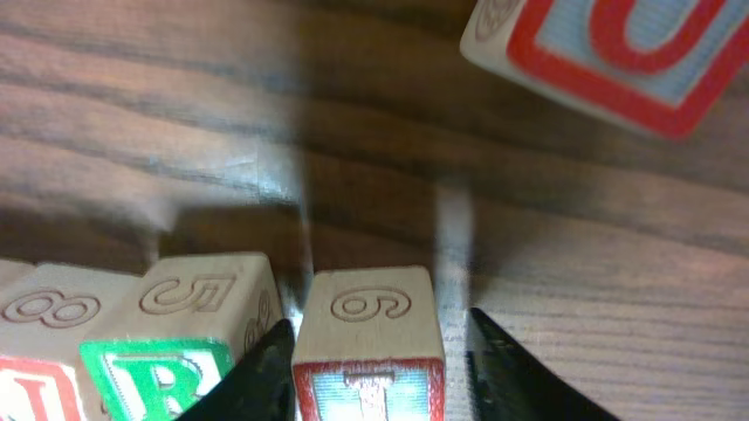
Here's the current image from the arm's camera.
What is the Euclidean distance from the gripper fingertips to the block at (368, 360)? 2.4 cm
